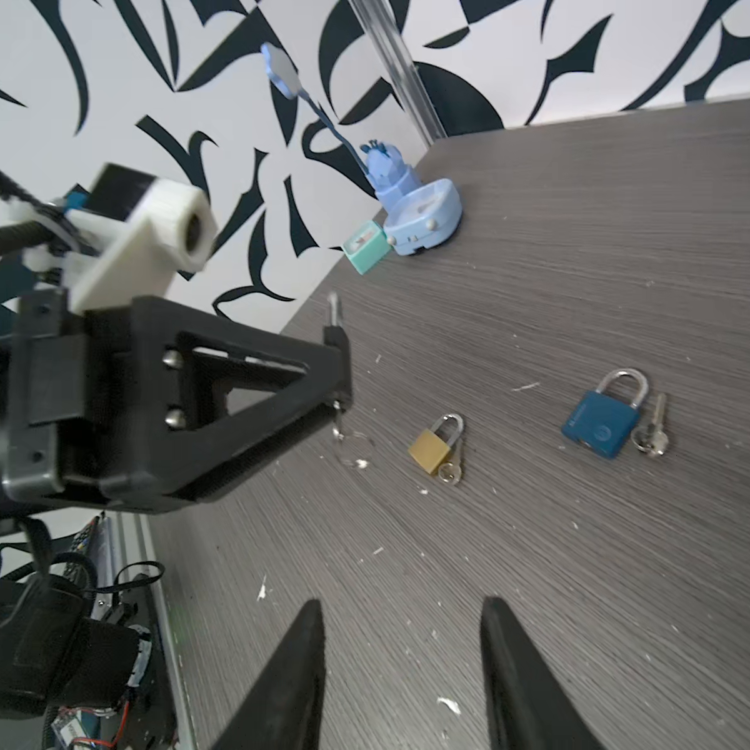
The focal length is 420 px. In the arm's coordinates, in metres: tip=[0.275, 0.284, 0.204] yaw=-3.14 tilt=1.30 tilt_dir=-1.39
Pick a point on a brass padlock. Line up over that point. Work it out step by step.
Brass padlock: at (429, 449)
Going straight down, the gripper lands at: (606, 727)
Offset right in the picture ≈ -0.083 m
Offset up in the picture ≈ 0.181 m
Picture right, in the arm's axes = (cos(yaw), sin(yaw)) = (cos(-3.14), sin(-3.14)) = (-1.000, -0.002)
Picture up, in the arm's axes = (-sin(yaw), cos(yaw)) = (0.002, -1.000)
Move = offset right × picture right + offset up × picture up = -0.083 × (-1.000, -0.002) + 0.181 × (0.002, -1.000) = (0.083, -0.181) m
Goal = tip + move = (0.275, 0.284) + (0.083, -0.181) = (0.358, 0.103) m
Length of the move = √(0.083² + (-0.181)²) = 0.199 m
Lined up before the move (within 0.02 m)? 0.199 ≥ 0.02, so no
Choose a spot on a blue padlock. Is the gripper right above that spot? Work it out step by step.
Blue padlock: at (600, 423)
Going straight down, the gripper lands at: (606, 727)
Offset right in the picture ≈ 0.050 m
Offset up in the picture ≈ 0.148 m
Picture right, in the arm's axes = (cos(yaw), sin(yaw)) = (cos(-3.14), sin(-3.14)) = (-1.000, -0.002)
Picture up, in the arm's axes = (-sin(yaw), cos(yaw)) = (0.002, -1.000)
Move = offset right × picture right + offset up × picture up = 0.050 × (-1.000, -0.002) + 0.148 × (0.002, -1.000) = (-0.050, -0.148) m
Goal = tip + move = (0.275, 0.284) + (-0.050, -0.148) = (0.225, 0.136) m
Length of the move = √((-0.050)² + (-0.148)²) = 0.156 m
Lined up (within 0.02 m)? 0.156 ≥ 0.02, so no
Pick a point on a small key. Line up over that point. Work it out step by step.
Small key: at (650, 439)
Going straight down, the gripper lands at: (606, 727)
Offset right in the picture ≈ 0.074 m
Offset up in the picture ≈ 0.132 m
Picture right, in the arm's axes = (cos(yaw), sin(yaw)) = (cos(-3.14), sin(-3.14)) = (-1.000, -0.002)
Picture up, in the arm's axes = (-sin(yaw), cos(yaw)) = (0.002, -1.000)
Move = offset right × picture right + offset up × picture up = 0.074 × (-1.000, -0.002) + 0.132 × (0.002, -1.000) = (-0.074, -0.132) m
Goal = tip + move = (0.275, 0.284) + (-0.074, -0.132) = (0.201, 0.152) m
Length of the move = √((-0.074)² + (-0.132)²) = 0.151 m
Lined up before the move (within 0.02 m)? 0.151 ≥ 0.02, so no
